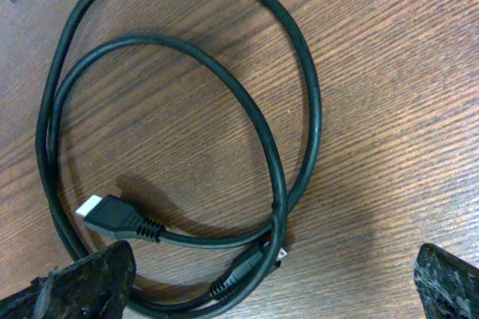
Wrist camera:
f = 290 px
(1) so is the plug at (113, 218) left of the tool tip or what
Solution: yes
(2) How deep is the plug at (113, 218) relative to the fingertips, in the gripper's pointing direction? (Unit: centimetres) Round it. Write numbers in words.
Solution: six centimetres
